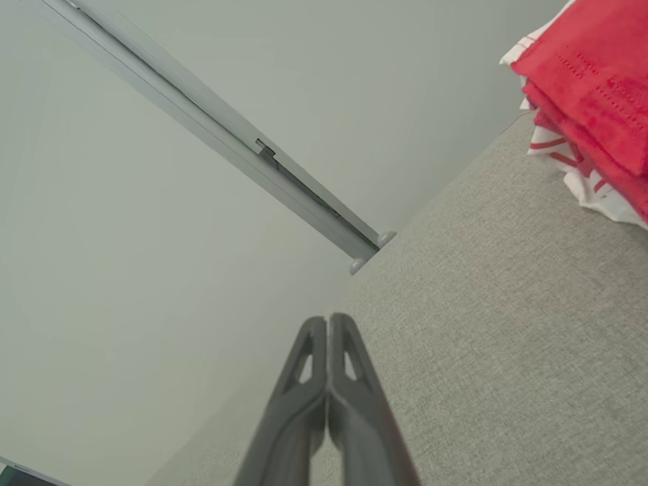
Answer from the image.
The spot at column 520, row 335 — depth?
19.9cm
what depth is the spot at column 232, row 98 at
64.7cm
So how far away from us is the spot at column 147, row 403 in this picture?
89.7cm
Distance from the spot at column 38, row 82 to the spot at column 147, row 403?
65.6cm
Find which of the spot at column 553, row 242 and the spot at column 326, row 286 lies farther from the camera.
The spot at column 326, row 286
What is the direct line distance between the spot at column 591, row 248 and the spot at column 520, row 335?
5.4cm
